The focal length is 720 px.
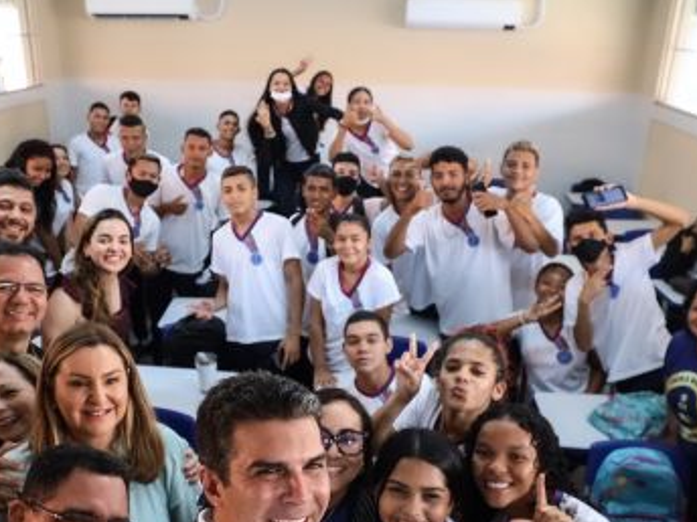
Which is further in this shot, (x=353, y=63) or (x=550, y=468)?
(x=353, y=63)

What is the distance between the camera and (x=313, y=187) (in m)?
4.57

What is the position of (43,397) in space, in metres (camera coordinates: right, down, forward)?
(-0.88, 0.39, 2.00)

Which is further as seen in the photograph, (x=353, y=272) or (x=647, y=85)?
(x=647, y=85)

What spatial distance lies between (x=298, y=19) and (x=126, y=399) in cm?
803

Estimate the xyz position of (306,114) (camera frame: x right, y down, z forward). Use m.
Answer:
(-0.46, -1.52, 7.72)

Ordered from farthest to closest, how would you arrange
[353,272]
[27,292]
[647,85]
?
[647,85] → [353,272] → [27,292]

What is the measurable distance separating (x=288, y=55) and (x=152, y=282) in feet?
16.7

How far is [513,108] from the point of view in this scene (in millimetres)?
9538

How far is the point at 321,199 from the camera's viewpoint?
455 centimetres

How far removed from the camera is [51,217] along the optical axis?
5402 mm

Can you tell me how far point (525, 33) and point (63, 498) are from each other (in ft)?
29.4

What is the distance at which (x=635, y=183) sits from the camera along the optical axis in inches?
370

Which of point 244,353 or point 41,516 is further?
point 244,353

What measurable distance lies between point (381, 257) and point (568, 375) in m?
1.54

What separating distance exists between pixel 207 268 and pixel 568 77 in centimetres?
572

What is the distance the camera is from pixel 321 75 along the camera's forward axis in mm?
7968

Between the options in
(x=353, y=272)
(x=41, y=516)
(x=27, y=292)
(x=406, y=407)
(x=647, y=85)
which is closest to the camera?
(x=41, y=516)

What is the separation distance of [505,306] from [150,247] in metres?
2.44

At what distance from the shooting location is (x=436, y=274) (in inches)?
186

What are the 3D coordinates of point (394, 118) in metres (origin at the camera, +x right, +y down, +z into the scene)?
(0.56, -1.82, 9.59)

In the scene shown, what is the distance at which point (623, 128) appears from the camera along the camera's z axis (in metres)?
9.48

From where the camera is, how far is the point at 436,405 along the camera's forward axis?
287cm
